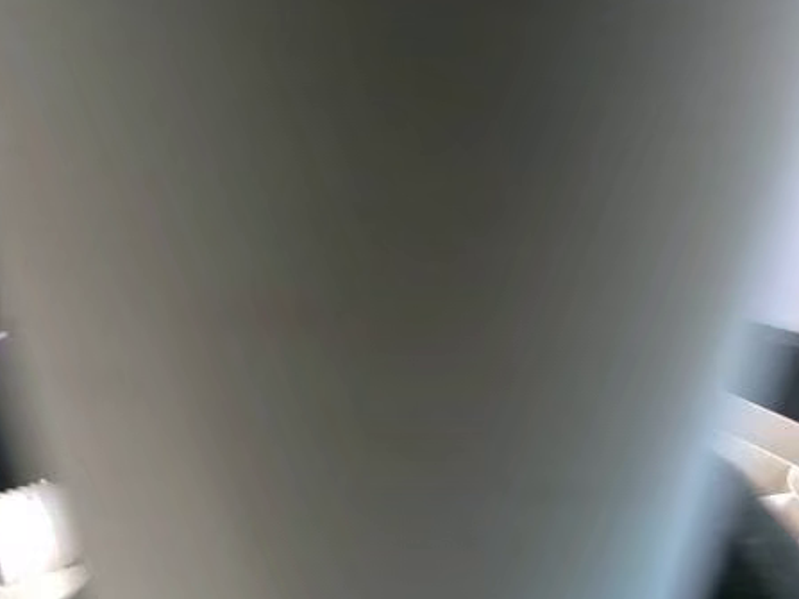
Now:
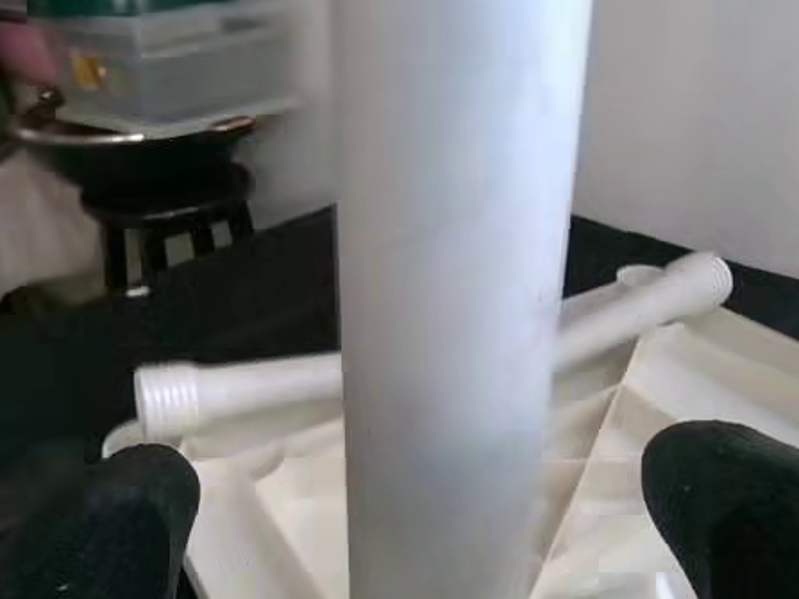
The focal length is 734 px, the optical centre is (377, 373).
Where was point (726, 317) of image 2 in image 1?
hidden
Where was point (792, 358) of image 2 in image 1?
hidden
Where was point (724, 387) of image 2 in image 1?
hidden
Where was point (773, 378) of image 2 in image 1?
hidden
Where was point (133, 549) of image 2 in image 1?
on the gripper
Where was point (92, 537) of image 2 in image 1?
on the gripper
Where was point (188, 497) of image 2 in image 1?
on the gripper
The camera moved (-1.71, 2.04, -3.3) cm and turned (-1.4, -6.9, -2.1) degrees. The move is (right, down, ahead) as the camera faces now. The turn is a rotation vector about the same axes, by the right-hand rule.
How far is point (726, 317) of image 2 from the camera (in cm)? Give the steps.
In image 1: hidden, so can't triangulate
Depth by eye ≈ 57.6 cm
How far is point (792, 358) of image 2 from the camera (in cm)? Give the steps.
In image 1: hidden, so can't triangulate
Depth by eye ≈ 53.3 cm
